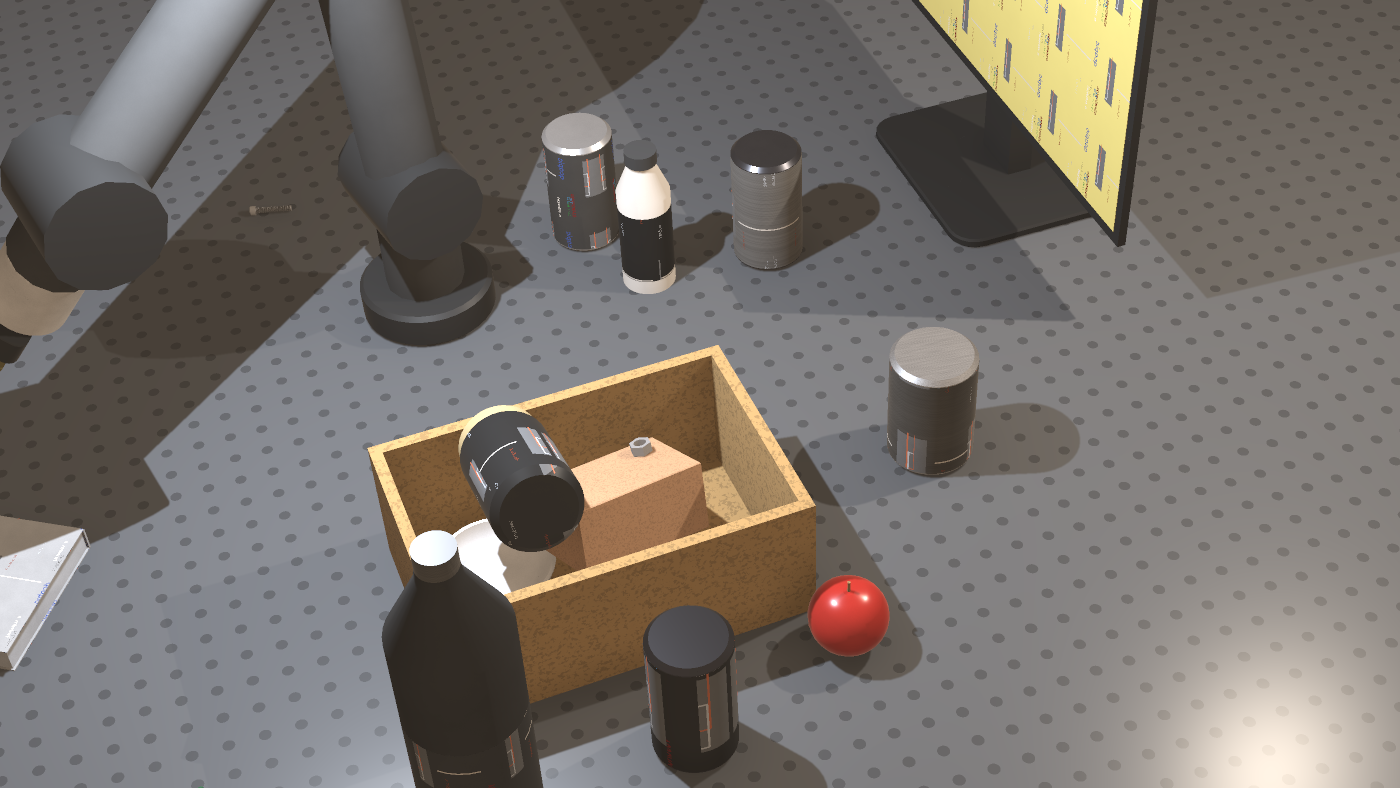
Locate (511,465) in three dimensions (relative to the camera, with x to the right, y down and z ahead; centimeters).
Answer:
(-14.0, 5.3, 149.7)

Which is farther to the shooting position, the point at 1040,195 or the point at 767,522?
the point at 1040,195

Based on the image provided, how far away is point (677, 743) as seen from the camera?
58.21 inches

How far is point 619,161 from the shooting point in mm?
2060

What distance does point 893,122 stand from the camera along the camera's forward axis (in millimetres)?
2072

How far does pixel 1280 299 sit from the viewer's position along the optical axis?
1864 mm

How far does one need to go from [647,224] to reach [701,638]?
20.75 inches

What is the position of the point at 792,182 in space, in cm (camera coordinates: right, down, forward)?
(8.5, -19.5, 186.0)

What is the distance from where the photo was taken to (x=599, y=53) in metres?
2.204

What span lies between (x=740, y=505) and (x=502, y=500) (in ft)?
0.911

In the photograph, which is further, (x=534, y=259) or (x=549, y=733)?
(x=534, y=259)

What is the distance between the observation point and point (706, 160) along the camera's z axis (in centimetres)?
205.5

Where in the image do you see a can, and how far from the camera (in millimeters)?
(767,199), 1861 millimeters

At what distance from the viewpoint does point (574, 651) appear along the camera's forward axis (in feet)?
5.046

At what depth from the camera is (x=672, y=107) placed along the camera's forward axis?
83.65 inches

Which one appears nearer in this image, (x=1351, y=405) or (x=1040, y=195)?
(x=1351, y=405)

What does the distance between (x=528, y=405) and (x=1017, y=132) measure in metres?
0.623

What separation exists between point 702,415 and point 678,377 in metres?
0.055

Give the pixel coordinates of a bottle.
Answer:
(645, 221)
